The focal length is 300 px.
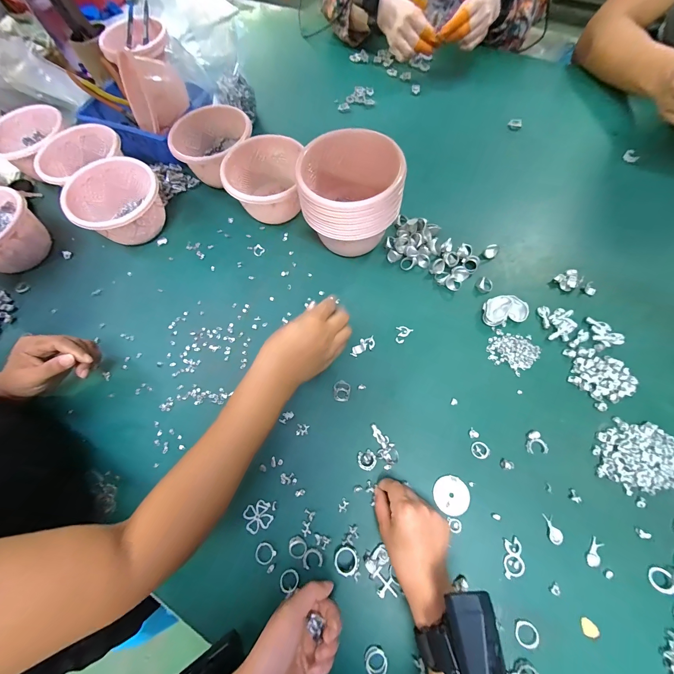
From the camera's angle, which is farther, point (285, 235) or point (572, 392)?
point (285, 235)

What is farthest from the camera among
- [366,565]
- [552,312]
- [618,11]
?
[618,11]

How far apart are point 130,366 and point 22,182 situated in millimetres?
487

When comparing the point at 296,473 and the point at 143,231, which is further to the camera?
the point at 143,231

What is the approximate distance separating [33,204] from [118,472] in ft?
1.949

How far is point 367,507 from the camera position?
37.0 cm

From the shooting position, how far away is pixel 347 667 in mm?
318

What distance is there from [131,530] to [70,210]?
1.690ft

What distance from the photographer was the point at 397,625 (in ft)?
1.068

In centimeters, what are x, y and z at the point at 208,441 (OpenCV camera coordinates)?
(-13.6, 11.0, 31.3)

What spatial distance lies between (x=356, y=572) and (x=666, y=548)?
13.80 inches

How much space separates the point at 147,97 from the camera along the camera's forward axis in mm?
545

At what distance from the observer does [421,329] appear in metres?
0.460

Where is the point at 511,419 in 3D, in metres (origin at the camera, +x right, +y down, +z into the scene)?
(0.235, 0.111, 0.402)

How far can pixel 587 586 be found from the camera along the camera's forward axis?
0.329 m

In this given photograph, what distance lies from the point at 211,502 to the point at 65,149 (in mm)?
710

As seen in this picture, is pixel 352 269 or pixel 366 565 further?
pixel 352 269

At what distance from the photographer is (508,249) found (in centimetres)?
51.0

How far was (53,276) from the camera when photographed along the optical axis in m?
0.544

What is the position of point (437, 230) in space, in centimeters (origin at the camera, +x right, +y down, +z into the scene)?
(17.6, -18.7, 52.1)

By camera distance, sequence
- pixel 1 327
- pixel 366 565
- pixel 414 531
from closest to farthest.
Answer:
pixel 414 531 < pixel 366 565 < pixel 1 327

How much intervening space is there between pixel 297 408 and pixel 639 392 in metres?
0.472

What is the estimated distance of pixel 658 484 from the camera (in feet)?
1.162
